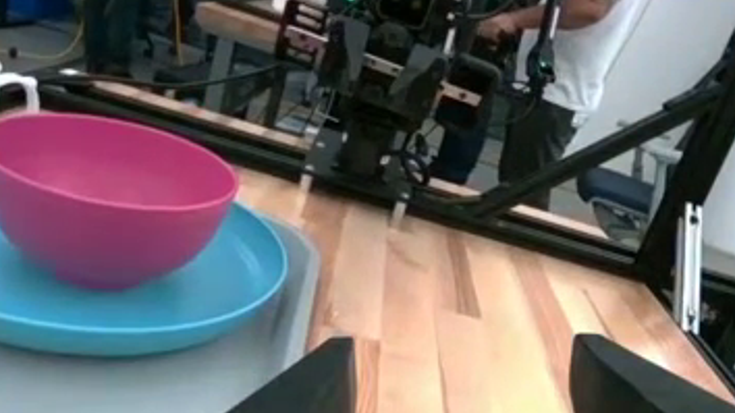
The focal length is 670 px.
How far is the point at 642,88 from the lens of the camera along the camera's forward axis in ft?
11.976

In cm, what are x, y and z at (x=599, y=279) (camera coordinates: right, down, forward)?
(28.7, 9.0, 81.0)

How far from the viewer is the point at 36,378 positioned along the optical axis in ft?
1.197

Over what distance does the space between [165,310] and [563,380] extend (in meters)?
0.319

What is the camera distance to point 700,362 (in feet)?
2.152

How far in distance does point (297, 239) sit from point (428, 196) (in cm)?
28.5

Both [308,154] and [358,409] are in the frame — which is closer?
[358,409]

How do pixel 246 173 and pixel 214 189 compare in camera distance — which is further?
pixel 246 173

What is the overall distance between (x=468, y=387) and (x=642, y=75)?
11.692 ft

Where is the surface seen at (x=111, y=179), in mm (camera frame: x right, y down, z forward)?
(-185, -19, 500)

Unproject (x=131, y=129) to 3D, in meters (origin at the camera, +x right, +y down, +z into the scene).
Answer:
(-0.170, -0.055, 0.504)

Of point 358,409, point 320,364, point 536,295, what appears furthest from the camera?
point 536,295

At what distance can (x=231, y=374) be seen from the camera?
0.417 metres

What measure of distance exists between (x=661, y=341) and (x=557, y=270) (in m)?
0.157

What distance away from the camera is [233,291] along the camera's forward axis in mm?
484

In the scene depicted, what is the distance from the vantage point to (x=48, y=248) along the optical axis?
39.9 centimetres

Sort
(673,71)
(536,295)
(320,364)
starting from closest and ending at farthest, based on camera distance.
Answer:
(320,364)
(536,295)
(673,71)

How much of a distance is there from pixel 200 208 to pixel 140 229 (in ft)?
0.116

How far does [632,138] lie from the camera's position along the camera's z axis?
784mm

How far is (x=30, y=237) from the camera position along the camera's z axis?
39.7cm

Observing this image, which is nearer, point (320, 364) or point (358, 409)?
point (320, 364)

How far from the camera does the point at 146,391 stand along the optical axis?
0.382 metres

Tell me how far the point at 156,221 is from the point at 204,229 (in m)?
0.041
